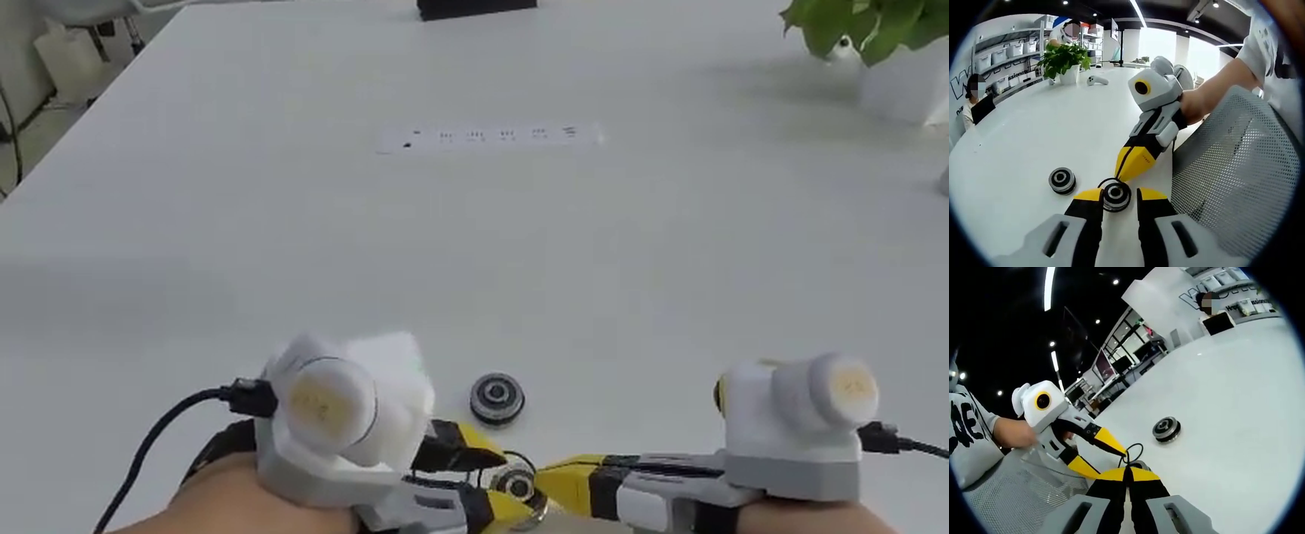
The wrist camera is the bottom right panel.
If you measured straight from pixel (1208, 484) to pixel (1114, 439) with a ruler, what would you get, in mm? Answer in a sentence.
The distance is about 123 mm.
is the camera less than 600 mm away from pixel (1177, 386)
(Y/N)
Y
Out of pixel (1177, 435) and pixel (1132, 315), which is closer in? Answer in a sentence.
Pixel (1177, 435) sits closer.
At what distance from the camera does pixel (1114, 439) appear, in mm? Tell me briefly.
Close to 149 mm.
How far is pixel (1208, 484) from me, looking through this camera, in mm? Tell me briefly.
Roughly 74 mm.
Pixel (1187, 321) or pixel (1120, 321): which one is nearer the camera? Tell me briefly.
Should be pixel (1187, 321).
